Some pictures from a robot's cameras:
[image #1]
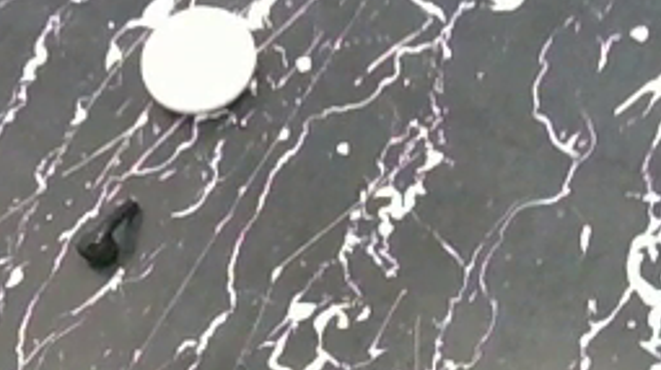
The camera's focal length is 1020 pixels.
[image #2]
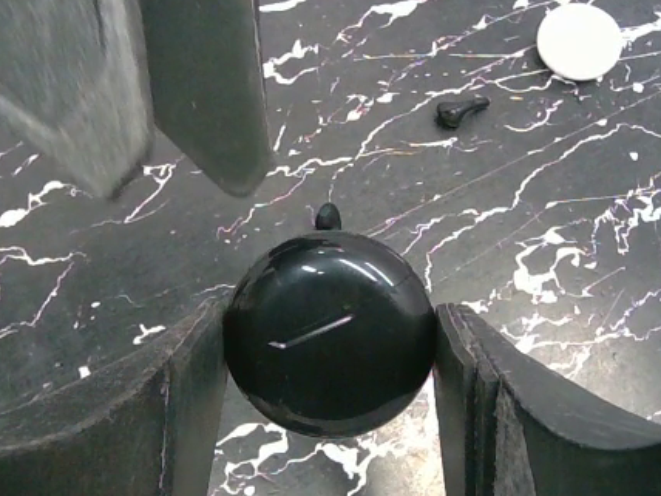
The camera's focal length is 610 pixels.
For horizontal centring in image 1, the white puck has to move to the right.
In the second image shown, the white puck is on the right.
